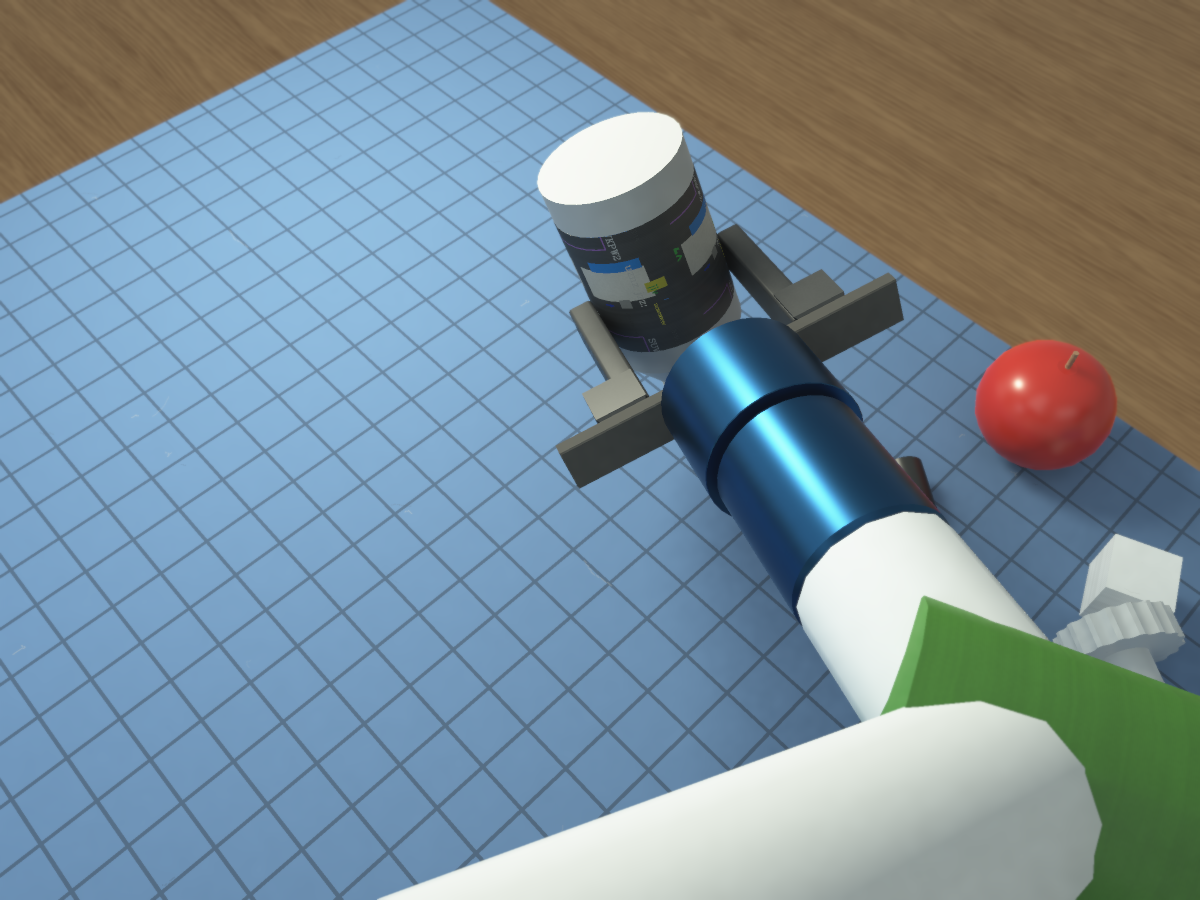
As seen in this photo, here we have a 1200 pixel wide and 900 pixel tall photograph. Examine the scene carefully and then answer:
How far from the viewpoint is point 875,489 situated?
0.963 ft

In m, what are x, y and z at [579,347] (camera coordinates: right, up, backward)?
(-0.011, 0.054, -0.551)

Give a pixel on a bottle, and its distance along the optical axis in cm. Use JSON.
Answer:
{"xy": [640, 236], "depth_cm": 38.6}

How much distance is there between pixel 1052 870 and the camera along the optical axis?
0.20 metres

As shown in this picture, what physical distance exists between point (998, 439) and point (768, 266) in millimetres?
164

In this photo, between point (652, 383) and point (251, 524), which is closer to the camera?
point (251, 524)

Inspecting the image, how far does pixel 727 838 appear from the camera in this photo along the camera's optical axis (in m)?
0.16

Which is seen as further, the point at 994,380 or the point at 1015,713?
the point at 994,380

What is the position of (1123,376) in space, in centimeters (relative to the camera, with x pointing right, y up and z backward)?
(77.2, 10.8, -154.9)

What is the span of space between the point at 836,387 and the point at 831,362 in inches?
8.63

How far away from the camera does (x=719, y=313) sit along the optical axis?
0.42 metres

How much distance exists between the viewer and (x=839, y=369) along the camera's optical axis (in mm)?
546

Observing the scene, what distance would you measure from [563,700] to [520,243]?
0.27 m

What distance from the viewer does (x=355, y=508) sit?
49.3 centimetres

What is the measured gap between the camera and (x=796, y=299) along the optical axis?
1.252 ft

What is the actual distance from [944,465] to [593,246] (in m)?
0.23

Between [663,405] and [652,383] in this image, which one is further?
[652,383]

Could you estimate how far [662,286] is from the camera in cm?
40.2
